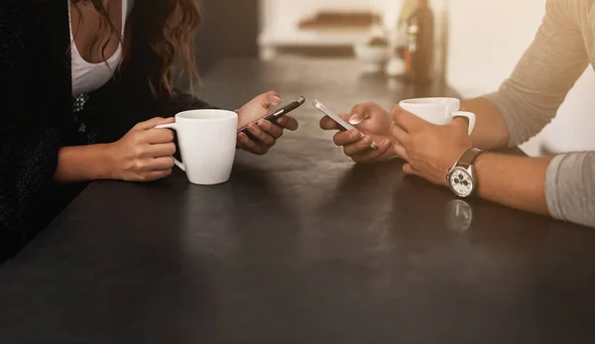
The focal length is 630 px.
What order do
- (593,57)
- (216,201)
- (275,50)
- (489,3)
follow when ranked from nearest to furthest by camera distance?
(216,201) → (593,57) → (489,3) → (275,50)

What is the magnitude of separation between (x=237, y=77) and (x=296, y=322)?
171 cm

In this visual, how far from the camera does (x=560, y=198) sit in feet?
2.51

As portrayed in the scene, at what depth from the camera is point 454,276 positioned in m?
0.61

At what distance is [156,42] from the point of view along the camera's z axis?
1.41m

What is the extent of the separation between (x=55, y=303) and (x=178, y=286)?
0.35ft

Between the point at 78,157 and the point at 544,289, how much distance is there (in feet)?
2.26

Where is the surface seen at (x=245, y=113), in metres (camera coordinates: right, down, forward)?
(-0.10, -0.11, 1.23)

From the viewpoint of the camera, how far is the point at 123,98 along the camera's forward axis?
137cm

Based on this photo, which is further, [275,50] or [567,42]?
[275,50]

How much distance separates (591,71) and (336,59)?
1556 mm

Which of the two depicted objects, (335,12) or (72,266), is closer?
(72,266)

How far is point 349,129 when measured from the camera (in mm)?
1043

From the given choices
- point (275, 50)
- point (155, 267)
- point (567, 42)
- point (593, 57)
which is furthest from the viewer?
point (275, 50)

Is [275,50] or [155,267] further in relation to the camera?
[275,50]

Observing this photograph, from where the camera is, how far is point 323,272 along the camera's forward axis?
62cm

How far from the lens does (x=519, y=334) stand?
499 millimetres

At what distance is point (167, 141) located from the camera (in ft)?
3.10

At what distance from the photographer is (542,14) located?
1462 millimetres

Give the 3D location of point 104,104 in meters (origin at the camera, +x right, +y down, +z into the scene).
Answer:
(-0.41, -0.14, 1.35)

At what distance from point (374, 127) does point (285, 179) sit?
10.0 inches

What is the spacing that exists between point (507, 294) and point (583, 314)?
64 millimetres

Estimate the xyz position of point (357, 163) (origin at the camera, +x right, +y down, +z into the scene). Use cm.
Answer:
(10, -2, 108)
